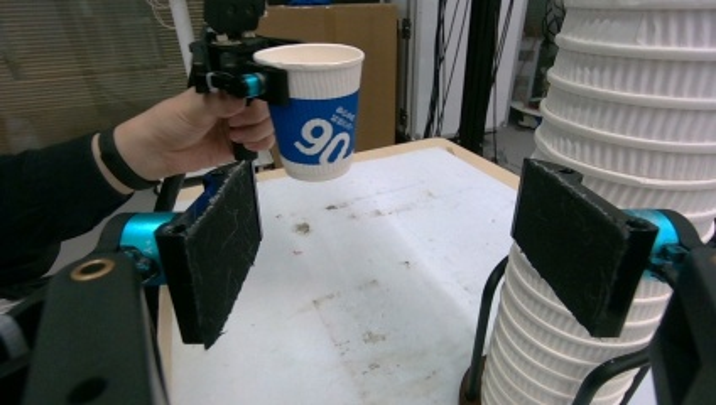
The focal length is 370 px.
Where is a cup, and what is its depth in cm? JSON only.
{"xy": [314, 122], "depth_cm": 25.8}
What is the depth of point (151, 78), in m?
2.277
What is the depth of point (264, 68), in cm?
24.2
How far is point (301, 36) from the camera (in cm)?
178.9
